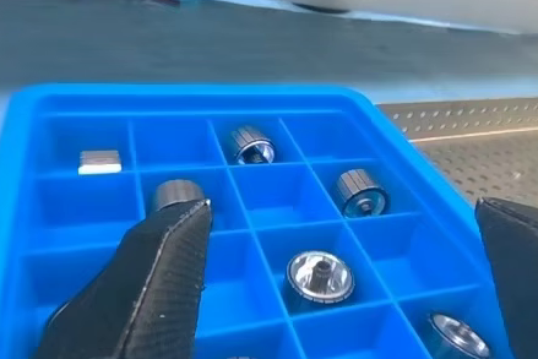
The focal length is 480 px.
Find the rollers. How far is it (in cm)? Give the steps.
Pixel: (319, 276)
Opposite edges: (287, 279), (353, 279)
Apparent size = 353 - 287 = 66 px
Physical size ≈ 3.2 cm
Distance = focal length × physical size / apparent size = 480 × 3.2 / 66 = 23.3 cm
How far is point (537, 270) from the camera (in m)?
0.080
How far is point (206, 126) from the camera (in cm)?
30.3
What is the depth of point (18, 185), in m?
0.202
